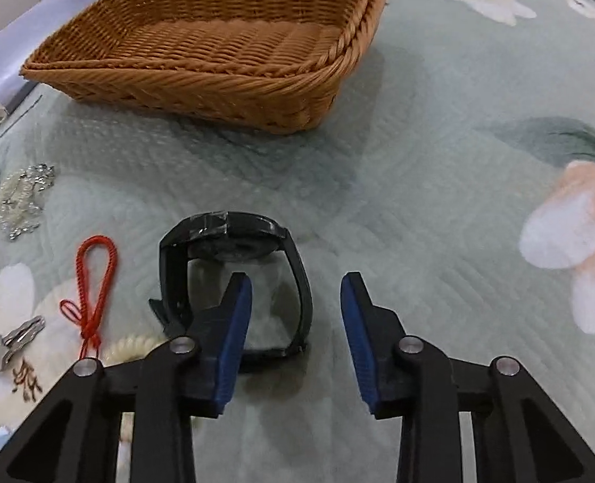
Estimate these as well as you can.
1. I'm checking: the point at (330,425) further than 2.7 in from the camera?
Yes
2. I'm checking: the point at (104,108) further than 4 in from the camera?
Yes
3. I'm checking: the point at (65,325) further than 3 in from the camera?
Yes
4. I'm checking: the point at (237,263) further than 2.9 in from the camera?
Yes
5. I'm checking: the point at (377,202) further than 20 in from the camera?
No
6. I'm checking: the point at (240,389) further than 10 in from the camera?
No
